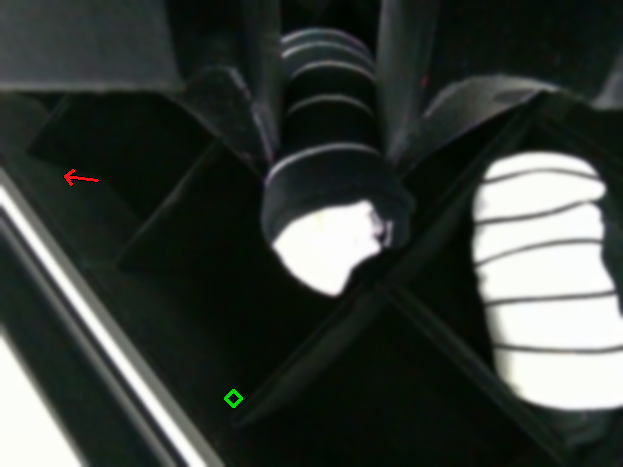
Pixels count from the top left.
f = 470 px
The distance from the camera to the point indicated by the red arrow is 236 mm.
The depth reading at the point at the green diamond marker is 183 mm.
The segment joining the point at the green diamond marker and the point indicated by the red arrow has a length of 143 mm.
